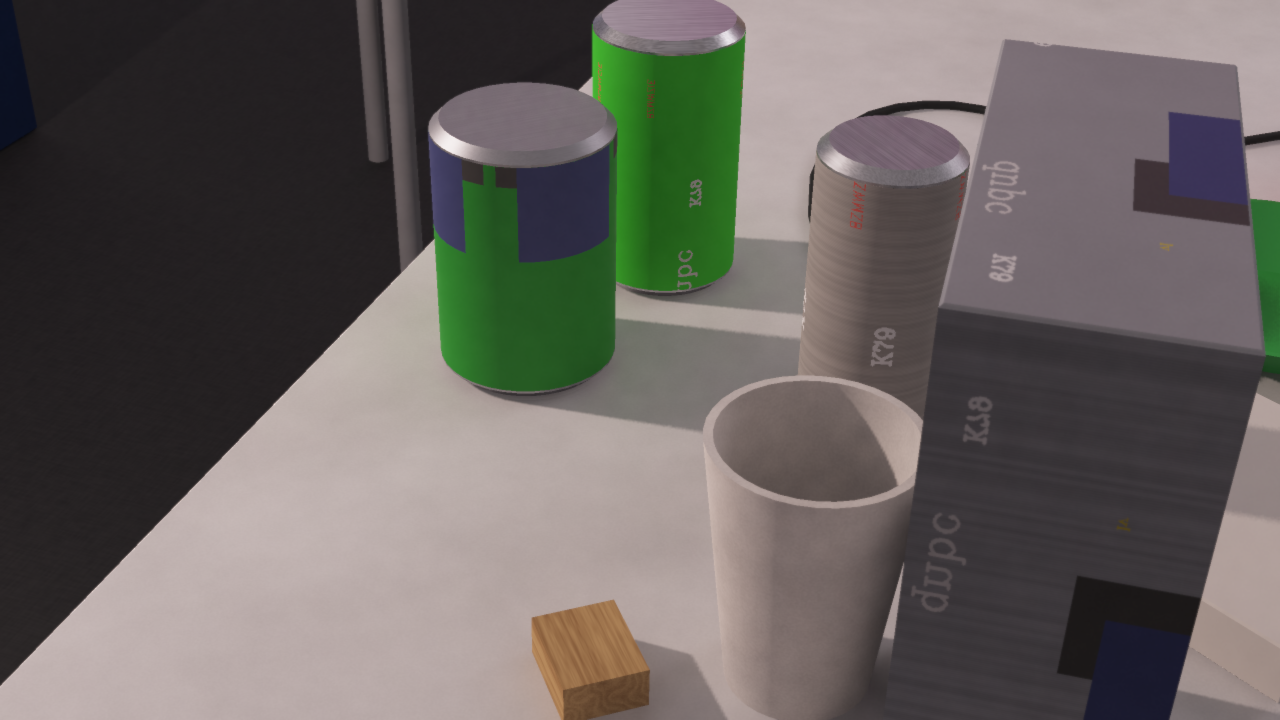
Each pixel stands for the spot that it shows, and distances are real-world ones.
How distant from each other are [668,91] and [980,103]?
0.313 m

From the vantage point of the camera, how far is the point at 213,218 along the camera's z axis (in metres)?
2.117

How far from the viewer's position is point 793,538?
0.459 m

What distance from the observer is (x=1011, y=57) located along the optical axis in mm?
418

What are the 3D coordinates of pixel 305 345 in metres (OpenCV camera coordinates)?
(-0.385, -0.017, 1.855)

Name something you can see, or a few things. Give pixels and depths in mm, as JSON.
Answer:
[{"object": "block", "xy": [590, 661], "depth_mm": 508}]

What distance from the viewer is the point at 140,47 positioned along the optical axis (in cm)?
261.8

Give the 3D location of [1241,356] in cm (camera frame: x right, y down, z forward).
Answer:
(11.1, -0.1, 29.8)

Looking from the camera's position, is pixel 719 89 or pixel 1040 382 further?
pixel 719 89

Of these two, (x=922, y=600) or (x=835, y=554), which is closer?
(x=922, y=600)

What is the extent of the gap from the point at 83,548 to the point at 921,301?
1178mm

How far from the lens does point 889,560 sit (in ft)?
1.555

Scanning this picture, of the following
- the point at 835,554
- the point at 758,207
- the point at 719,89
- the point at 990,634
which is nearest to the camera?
the point at 990,634

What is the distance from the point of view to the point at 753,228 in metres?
0.791

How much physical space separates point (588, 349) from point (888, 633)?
0.183 metres

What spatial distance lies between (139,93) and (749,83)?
5.721ft

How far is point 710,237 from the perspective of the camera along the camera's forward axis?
721 millimetres

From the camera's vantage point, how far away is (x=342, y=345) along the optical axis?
69.3 centimetres
